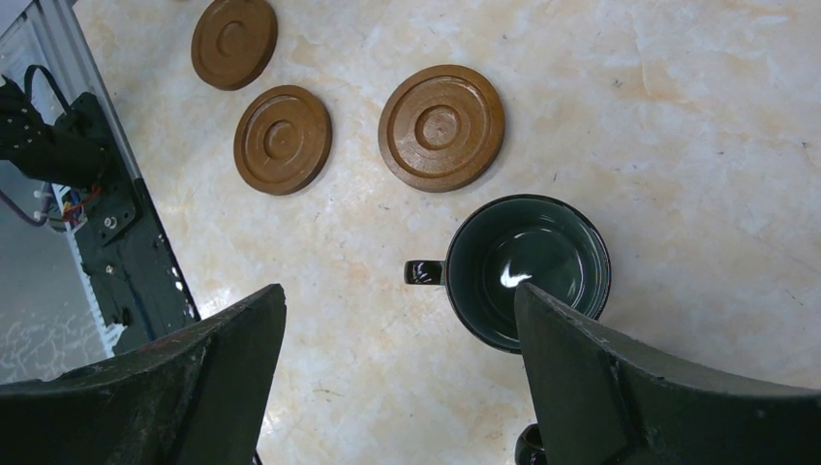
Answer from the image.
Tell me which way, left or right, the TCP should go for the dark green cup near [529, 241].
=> right
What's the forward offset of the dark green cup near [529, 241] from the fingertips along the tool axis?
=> about 11.4 centimeters
